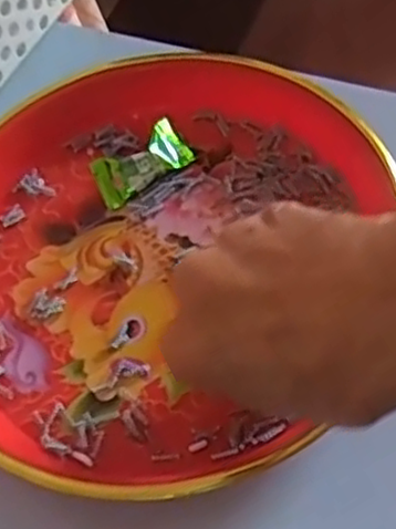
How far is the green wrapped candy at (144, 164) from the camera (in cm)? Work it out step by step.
Edge pixels: (98, 190), (182, 137)
True size ≈ 4.9 cm
Size in the image = √((182 − 98)² + (190 − 137)²) = 99 px
Focal length ≈ 780 px
Depth = focal length × true size / size in the image = 780 × 4.9 / 99 = 38.6 cm
